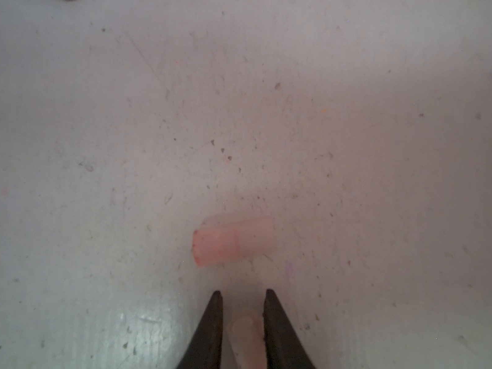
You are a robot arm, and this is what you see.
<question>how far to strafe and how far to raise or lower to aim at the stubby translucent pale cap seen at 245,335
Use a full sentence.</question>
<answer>Pointing the fingers straight at the stubby translucent pale cap seen at 245,335 calls for a shift of 0.3 centimeters right and 1.6 centimeters down.</answer>
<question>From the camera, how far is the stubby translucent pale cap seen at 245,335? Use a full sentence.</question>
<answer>The range from the camera to the stubby translucent pale cap seen at 245,335 is 9.7 centimeters.</answer>
